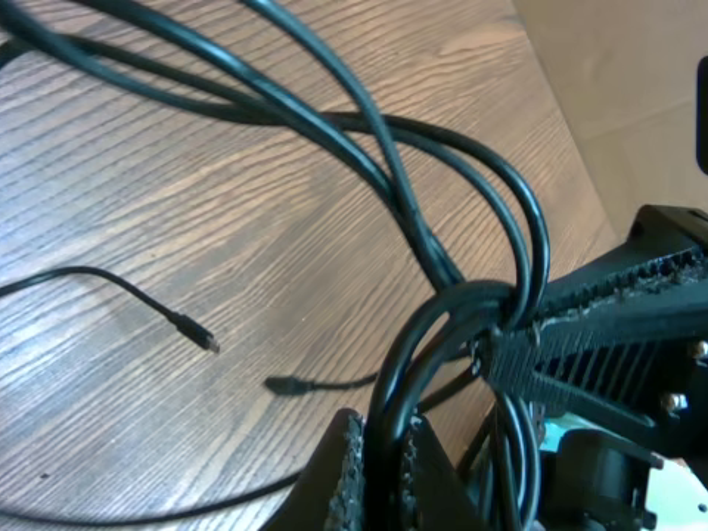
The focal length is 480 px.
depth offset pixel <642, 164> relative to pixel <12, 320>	45.5cm
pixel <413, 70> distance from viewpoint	54.4cm
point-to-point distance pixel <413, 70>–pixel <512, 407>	47.4cm
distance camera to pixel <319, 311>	40.9cm
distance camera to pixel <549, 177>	70.3cm
